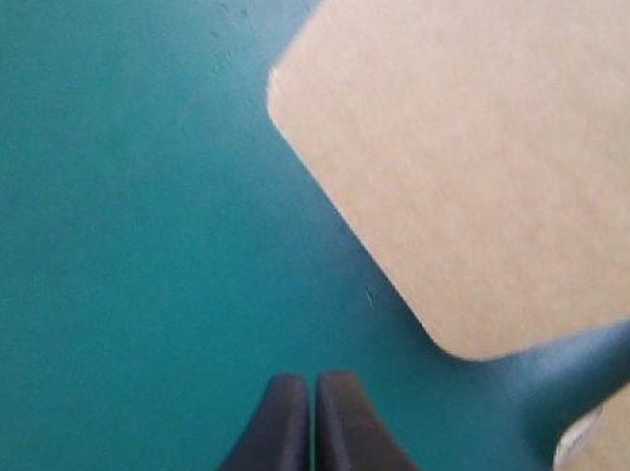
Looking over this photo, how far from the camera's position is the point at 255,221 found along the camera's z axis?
0.984 feet

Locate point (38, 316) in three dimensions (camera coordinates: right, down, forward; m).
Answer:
(-0.119, 0.035, 0.300)

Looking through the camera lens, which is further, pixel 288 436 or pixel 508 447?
pixel 508 447

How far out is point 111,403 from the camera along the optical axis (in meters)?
0.29

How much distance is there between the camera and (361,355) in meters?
0.29

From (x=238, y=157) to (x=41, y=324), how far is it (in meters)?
0.11

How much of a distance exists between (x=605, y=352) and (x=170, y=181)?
19.1cm

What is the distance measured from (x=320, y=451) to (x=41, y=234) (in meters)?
0.24

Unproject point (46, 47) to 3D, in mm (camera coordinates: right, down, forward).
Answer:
(-121, -85, 316)

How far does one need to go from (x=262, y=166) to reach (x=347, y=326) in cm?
7.8

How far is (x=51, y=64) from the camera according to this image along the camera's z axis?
1.033 ft

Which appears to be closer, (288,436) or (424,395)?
(288,436)

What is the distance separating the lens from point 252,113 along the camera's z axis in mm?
304

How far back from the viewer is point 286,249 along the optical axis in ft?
0.97

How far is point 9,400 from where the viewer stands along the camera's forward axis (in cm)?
29.7

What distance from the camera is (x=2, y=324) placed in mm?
301

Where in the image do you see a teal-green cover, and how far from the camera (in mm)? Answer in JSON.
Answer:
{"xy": [44, 219], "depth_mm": 305}
